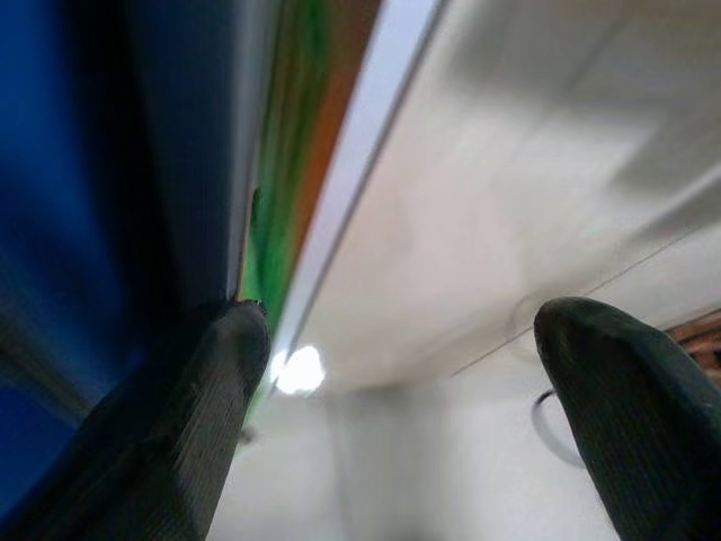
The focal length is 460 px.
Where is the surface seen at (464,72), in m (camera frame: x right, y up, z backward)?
(0.032, 0.065, -0.146)

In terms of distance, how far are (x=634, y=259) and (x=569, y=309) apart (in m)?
0.306

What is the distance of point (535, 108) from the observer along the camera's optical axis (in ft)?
0.545

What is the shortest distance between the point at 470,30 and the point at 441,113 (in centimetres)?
3.3

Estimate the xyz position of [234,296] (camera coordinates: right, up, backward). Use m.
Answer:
(-0.028, -0.005, -0.097)

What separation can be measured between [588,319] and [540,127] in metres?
0.117

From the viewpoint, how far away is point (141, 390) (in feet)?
0.206

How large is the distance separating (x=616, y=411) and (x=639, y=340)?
0.012 meters

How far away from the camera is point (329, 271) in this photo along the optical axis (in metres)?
0.279

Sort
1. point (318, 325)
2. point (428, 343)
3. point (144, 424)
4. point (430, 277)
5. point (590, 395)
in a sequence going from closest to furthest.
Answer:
point (144, 424) < point (590, 395) < point (430, 277) < point (318, 325) < point (428, 343)

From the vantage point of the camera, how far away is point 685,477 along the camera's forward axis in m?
0.059

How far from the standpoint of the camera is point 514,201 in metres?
0.229

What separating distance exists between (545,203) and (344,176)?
0.110m

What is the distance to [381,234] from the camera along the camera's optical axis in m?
0.241

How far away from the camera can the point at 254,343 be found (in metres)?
0.089

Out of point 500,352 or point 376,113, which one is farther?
point 500,352

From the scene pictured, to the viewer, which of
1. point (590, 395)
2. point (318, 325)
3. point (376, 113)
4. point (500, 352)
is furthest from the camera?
point (500, 352)

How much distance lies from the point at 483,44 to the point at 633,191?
15.2 cm

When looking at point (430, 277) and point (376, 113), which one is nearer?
point (376, 113)

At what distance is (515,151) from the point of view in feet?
0.620

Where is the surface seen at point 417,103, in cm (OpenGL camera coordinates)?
(1.8, 5.8, -15.5)

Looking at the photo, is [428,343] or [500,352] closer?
[428,343]

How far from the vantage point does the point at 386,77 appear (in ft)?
0.505
